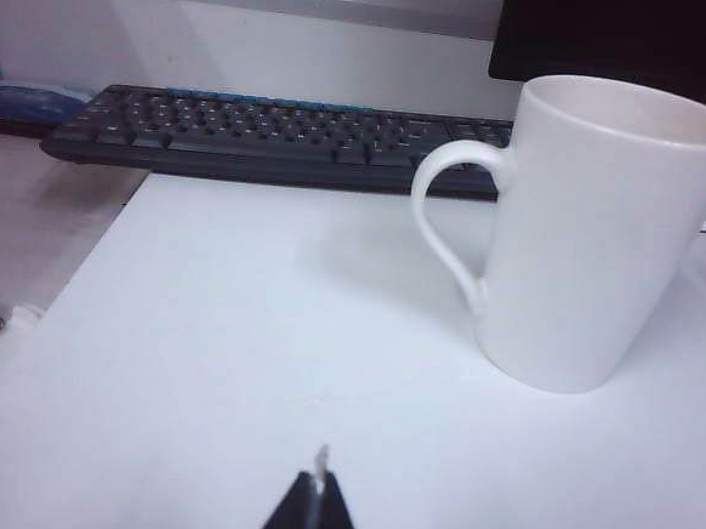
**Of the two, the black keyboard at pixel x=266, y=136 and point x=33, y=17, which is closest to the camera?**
the black keyboard at pixel x=266, y=136

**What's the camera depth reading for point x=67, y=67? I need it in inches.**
22.3 inches

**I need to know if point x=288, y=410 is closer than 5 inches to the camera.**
no

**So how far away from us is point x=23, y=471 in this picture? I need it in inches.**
7.7 inches

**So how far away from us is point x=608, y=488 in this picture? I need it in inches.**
8.3 inches

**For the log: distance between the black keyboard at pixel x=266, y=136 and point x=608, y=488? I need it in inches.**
12.7 inches

